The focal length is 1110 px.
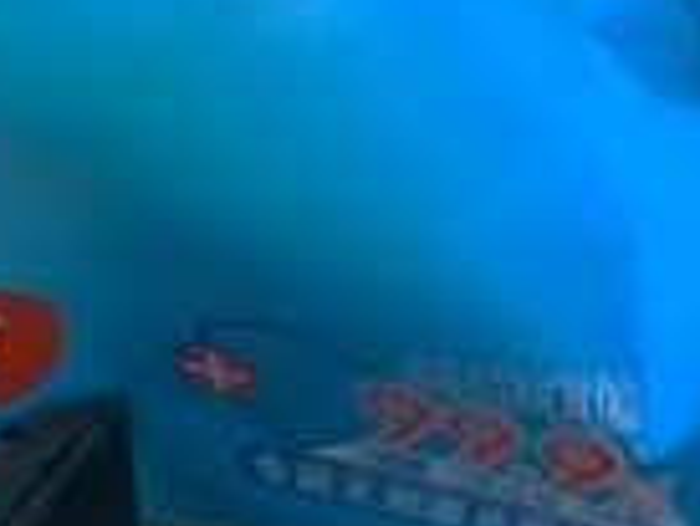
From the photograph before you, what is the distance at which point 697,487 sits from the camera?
0.081 metres

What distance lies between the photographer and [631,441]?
7.8 centimetres

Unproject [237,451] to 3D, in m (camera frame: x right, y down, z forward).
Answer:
(-0.009, 0.016, 0.091)

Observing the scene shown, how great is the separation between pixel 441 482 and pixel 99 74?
0.132ft

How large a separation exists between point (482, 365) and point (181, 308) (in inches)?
0.90

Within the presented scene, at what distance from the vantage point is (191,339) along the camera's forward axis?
0.280 feet

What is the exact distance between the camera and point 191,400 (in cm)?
8.9

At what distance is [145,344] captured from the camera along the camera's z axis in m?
0.087

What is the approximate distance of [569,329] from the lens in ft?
0.253

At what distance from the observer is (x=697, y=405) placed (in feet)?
0.252

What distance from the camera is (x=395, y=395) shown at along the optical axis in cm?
8.4

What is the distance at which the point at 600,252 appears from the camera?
7.7cm

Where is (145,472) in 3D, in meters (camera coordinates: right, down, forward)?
(-0.017, 0.018, 0.095)

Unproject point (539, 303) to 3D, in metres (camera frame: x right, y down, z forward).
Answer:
(0.013, 0.003, 0.077)
